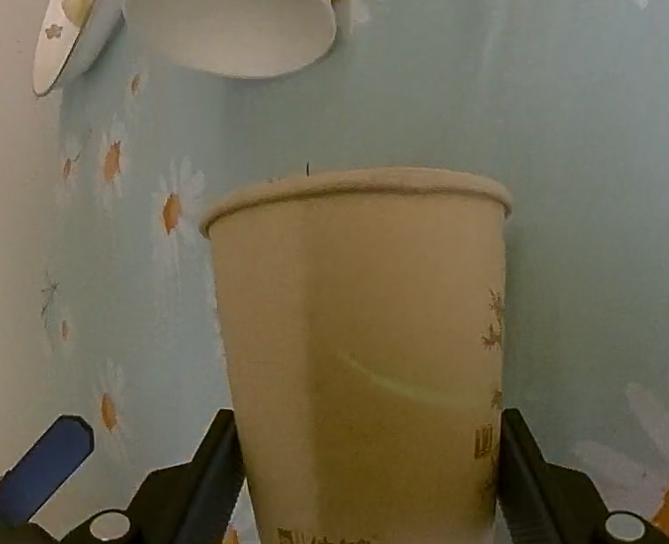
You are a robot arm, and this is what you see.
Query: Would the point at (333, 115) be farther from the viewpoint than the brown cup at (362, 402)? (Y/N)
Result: Y.
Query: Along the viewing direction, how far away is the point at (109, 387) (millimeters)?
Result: The point at (109, 387) sits about 303mm away.
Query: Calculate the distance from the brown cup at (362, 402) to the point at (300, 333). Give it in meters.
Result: Somewhere around 0.015m.
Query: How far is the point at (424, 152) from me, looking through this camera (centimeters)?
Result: The camera is 15.4cm from the point at (424, 152).
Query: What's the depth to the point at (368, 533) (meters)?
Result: About 0.088m.
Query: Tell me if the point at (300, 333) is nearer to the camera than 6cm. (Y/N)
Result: N.
